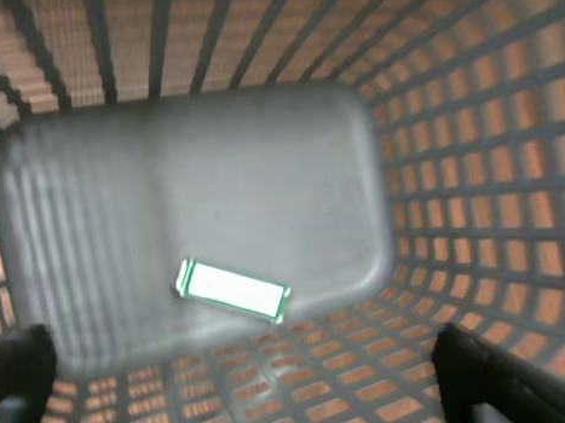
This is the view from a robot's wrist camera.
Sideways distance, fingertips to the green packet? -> 3.1 cm to the left.
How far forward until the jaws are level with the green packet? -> Around 22.1 cm.
